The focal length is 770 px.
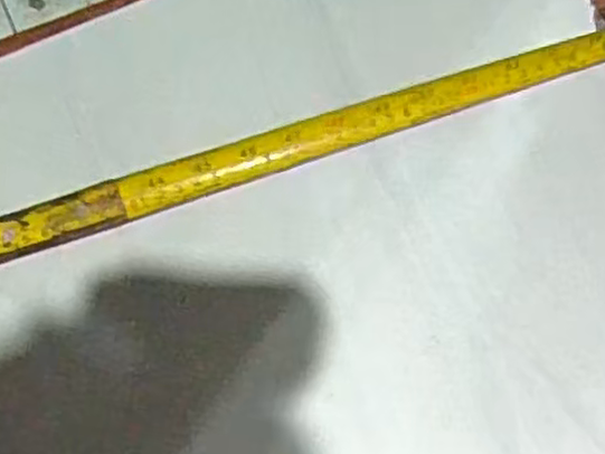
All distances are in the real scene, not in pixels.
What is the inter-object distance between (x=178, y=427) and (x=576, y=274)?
0.218 m

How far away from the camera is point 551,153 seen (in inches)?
16.49

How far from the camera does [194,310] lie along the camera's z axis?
15.44 inches

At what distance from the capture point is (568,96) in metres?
0.426

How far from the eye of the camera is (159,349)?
15.16 inches

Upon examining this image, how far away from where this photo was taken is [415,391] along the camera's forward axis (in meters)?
0.382

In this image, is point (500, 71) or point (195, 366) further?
point (500, 71)

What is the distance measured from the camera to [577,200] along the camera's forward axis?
0.412 meters

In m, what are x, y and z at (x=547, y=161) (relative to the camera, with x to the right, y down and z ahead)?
(0.133, -0.036, 0.418)

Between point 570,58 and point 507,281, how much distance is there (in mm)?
133

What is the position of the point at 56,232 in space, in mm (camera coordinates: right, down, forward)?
(-127, 3, 397)

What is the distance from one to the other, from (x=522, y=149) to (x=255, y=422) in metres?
0.203

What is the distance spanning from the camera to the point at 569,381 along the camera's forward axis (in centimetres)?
38.5

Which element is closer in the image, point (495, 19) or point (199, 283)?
point (199, 283)

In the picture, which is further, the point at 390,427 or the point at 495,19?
the point at 495,19

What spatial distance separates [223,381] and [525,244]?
0.172 metres

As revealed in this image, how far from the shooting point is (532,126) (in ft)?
1.385

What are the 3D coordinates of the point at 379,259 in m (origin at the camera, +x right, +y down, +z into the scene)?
(0.040, 0.017, 0.399)

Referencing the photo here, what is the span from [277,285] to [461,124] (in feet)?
0.439

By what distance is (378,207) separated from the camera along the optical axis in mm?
408

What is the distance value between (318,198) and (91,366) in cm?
14.4
